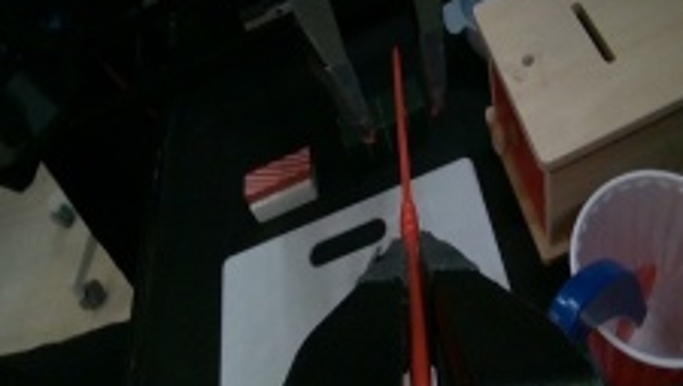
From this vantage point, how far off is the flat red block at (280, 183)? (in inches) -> It's about 20.3 in away.
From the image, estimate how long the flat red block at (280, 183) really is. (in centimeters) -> Probably 7.4 cm.
